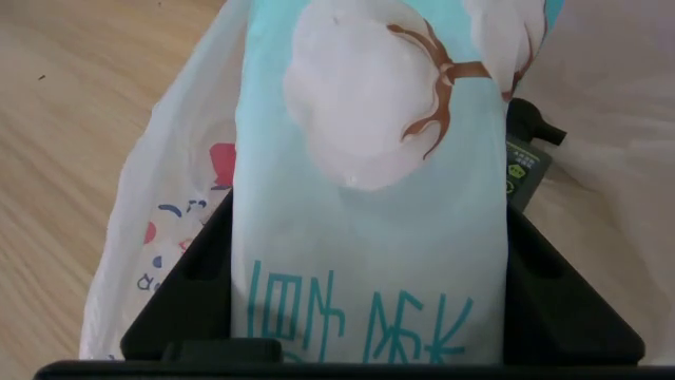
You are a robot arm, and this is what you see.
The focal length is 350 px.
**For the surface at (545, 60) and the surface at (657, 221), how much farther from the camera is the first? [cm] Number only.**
3.8

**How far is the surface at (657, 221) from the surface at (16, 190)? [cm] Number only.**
40.0

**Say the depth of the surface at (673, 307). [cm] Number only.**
16.6

